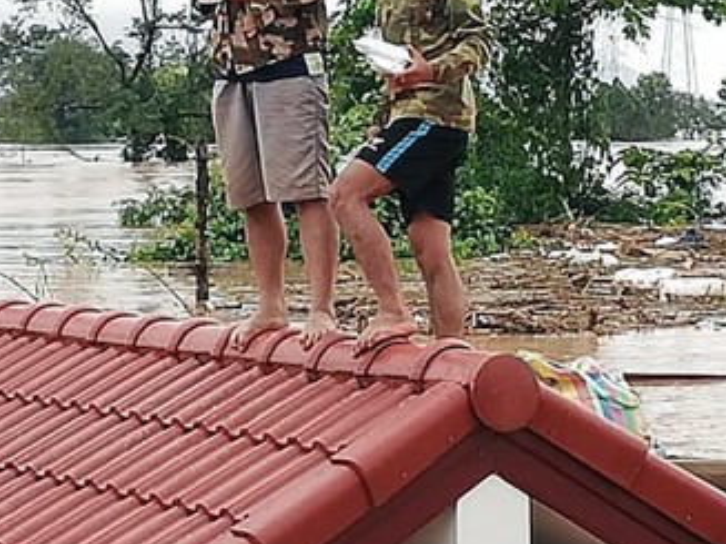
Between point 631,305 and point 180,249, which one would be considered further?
point 180,249

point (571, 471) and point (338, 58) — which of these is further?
point (338, 58)

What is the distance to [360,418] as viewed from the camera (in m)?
7.35

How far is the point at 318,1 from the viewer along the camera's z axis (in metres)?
8.71

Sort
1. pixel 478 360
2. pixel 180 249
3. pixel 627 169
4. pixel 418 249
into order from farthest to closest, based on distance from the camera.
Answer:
pixel 627 169, pixel 180 249, pixel 418 249, pixel 478 360

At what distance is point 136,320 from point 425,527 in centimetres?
212

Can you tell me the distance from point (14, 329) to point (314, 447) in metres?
2.56

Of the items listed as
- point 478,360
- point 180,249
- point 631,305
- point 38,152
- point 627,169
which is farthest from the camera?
point 38,152

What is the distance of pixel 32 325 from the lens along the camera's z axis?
31.2 feet

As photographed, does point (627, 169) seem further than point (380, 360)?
Yes

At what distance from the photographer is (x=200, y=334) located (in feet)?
28.3

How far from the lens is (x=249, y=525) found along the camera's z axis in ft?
23.0

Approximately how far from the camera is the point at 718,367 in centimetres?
1679

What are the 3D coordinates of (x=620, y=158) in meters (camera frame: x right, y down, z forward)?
(3.40, -1.50, 33.28)

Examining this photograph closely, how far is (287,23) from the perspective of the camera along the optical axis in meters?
8.69

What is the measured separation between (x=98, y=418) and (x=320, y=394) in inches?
42.4

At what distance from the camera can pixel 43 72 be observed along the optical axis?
5140 centimetres

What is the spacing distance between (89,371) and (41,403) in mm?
205

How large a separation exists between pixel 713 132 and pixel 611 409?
25855 millimetres

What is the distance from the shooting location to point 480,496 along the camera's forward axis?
23.8 ft

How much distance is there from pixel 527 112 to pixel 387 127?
23934 millimetres

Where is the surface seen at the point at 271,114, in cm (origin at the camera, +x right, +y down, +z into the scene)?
(-32, -55, 877)

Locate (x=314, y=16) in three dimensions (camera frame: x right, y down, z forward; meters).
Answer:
(-0.17, -0.89, 8.75)
